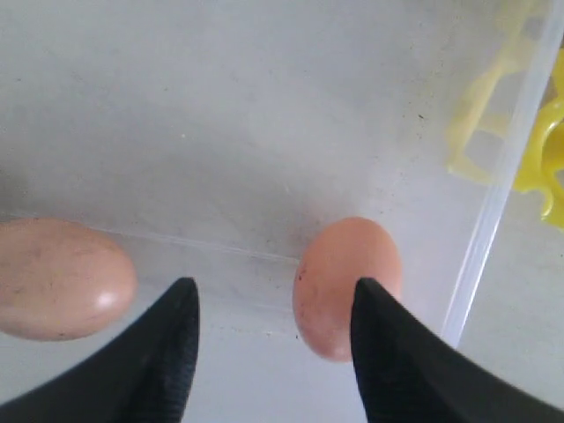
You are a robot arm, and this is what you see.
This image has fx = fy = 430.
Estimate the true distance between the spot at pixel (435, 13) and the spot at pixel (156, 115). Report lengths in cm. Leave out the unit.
12.2
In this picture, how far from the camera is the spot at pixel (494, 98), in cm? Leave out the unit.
18.2
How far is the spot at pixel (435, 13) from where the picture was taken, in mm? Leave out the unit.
180
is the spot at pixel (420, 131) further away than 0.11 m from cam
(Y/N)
Y
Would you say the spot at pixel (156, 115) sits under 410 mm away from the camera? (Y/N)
Y
